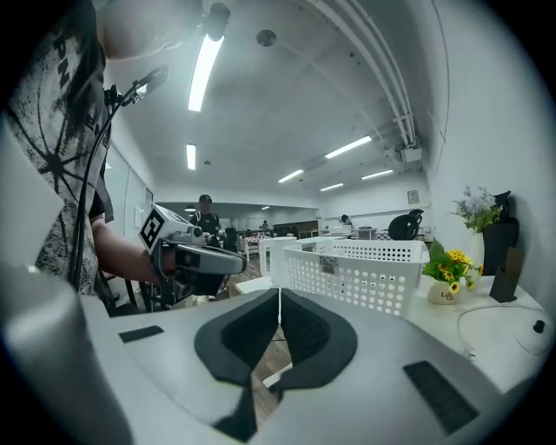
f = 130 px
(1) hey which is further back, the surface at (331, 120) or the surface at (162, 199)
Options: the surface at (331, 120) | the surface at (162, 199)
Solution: the surface at (162, 199)
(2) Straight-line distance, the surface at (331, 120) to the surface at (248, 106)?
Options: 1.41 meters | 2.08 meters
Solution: 2.08 meters
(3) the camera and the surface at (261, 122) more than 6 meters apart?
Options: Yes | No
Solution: No
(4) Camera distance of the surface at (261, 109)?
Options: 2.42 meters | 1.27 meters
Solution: 2.42 meters
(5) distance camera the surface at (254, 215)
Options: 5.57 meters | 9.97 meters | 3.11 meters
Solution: 5.57 meters
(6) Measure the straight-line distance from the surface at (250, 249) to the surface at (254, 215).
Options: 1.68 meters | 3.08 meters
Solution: 1.68 meters
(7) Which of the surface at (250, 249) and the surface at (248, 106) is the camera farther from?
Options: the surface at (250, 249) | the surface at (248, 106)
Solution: the surface at (250, 249)
